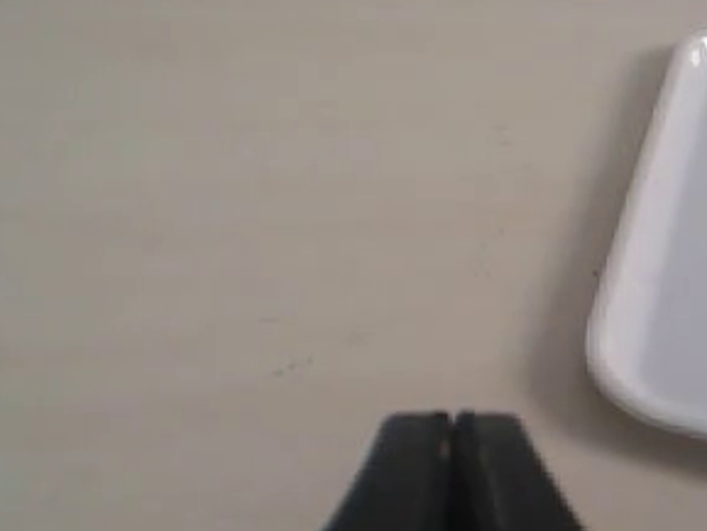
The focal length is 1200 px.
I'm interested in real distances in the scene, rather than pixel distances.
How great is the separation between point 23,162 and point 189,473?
0.188m

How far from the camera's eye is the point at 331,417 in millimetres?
378

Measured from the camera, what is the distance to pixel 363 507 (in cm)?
9.7

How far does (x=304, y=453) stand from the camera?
0.367 metres

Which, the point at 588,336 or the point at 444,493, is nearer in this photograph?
the point at 444,493

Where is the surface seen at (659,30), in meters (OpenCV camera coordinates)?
(0.150, -0.115, 0.577)

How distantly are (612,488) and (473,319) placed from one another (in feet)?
0.268

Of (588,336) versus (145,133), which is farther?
(145,133)

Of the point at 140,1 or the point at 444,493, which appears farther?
the point at 140,1

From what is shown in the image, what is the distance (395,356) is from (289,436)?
0.155ft

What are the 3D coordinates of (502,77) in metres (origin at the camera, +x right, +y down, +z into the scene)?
(0.068, -0.086, 0.542)

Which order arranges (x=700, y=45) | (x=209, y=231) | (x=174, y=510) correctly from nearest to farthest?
(x=174, y=510), (x=209, y=231), (x=700, y=45)

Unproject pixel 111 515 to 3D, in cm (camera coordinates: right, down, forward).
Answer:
(-6.8, 7.0, 35.3)

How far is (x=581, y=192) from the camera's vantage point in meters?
0.468

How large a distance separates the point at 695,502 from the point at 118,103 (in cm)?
30.4

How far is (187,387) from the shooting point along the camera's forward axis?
1.282 ft

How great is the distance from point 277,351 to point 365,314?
0.034 metres

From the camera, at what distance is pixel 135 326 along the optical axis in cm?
41.4

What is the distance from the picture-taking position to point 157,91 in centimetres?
53.6

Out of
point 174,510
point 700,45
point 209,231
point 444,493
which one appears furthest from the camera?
point 700,45

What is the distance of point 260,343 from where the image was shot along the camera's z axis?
40.5cm

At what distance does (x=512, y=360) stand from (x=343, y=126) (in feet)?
0.513

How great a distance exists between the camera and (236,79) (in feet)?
1.786
